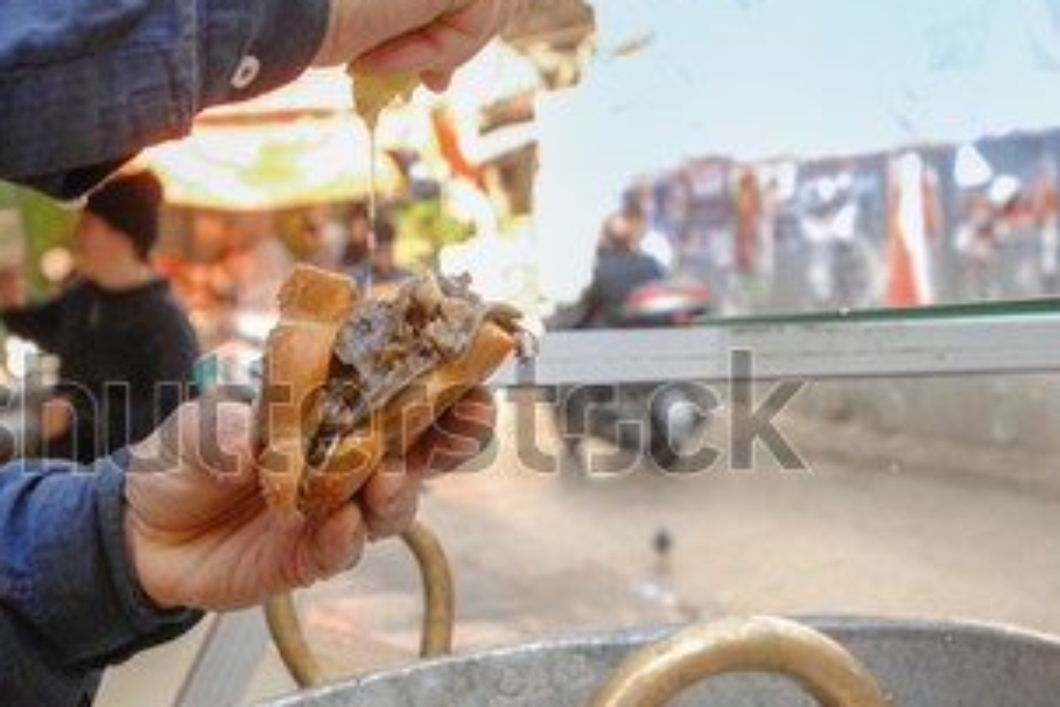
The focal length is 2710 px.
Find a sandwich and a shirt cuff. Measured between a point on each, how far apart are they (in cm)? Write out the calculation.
Sandwich: pixel (365, 379), depth ≈ 115.2 cm
Shirt cuff: pixel (99, 579), depth ≈ 117.9 cm
Offset across the image ≈ 14.4 cm
Depth offset = 117.9 - 115.2 = 2.7 cm
Distance = √(offset across the image² + depth offset²) = √(14.4² + 2.7²) = 14.7 cm
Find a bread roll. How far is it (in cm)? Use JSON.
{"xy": [299, 376], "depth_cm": 115.5}
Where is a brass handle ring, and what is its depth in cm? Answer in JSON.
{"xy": [704, 663], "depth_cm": 102.2}
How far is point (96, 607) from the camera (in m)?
1.18
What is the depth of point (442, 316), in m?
1.15
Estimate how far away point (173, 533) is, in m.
1.18
